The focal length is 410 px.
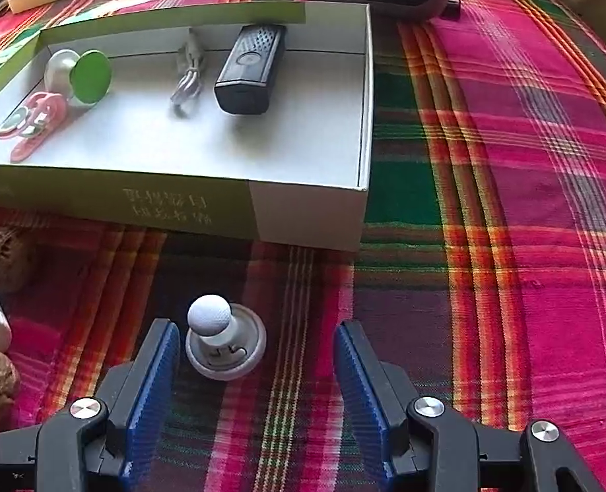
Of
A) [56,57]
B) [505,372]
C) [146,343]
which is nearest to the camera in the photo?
[146,343]

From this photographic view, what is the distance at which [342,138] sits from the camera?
187 millimetres

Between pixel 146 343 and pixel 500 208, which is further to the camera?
pixel 500 208

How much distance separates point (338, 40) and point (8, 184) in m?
0.199

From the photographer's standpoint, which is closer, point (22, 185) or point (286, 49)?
point (22, 185)

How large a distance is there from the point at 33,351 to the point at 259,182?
111 mm

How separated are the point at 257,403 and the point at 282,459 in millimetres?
20

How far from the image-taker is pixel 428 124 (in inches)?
7.66

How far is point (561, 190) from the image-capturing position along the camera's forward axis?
16.9cm

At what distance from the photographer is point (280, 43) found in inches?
8.08

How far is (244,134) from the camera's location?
0.626 ft

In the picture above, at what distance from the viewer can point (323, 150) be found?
182 millimetres

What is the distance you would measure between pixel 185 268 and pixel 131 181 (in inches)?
1.56

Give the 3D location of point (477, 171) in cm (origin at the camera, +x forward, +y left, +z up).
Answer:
(17.6, -8.2, 3.4)

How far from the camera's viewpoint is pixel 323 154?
18.1 cm

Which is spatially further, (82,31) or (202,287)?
(82,31)

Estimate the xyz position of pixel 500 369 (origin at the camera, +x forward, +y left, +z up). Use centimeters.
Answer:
(12.6, -7.0, -4.3)

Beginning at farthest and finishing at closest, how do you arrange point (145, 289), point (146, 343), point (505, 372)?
point (145, 289) → point (505, 372) → point (146, 343)

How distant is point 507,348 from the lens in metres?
0.130

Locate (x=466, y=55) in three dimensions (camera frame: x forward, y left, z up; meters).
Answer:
(0.235, -0.113, 0.124)

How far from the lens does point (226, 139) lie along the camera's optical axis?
0.622ft

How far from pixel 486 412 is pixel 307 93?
17.3 centimetres

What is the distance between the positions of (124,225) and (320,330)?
9.5 cm
